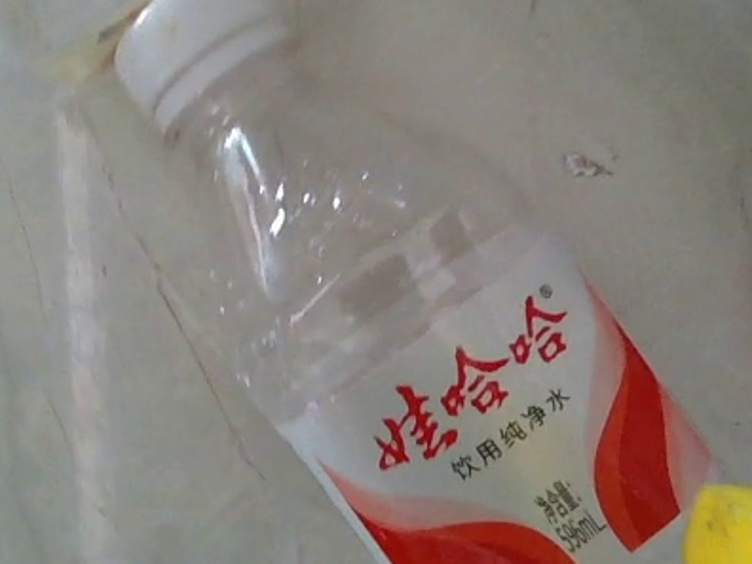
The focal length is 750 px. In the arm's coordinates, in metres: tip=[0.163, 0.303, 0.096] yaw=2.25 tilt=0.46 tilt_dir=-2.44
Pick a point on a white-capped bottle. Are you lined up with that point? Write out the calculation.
White-capped bottle: at (449, 439)
Going straight down, the gripper lands at: (338, 472)
Error right in the image: about 0.017 m
Error up in the image: about 0.007 m
Image right, in the arm's axes = (cos(yaw), sin(yaw)) = (cos(2.25), sin(2.25)) = (-0.628, 0.778)
Image up, in the arm's axes = (-sin(yaw), cos(yaw)) = (-0.778, -0.628)
Move = error right * image right + error up * image up = 0.017 * (-0.628, 0.778) + 0.007 * (-0.778, -0.628) = (-0.016, 0.009) m
Target = tip + move = (0.163, 0.303) + (-0.016, 0.009) = (0.147, 0.312) m
Distance to move = sqrt((-0.016)^2 + 0.009^2) = 0.018 m
Lined up (within 0.02 m)? 0.018 < 0.02, so yes
